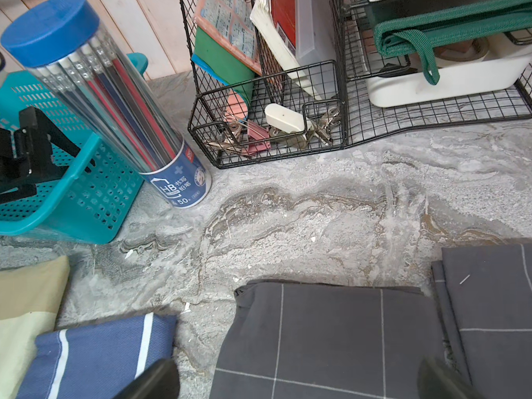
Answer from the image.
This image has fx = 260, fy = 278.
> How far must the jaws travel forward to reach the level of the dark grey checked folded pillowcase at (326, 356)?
9.1 centimetres
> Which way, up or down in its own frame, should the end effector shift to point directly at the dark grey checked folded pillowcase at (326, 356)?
down
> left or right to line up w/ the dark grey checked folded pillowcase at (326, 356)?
right
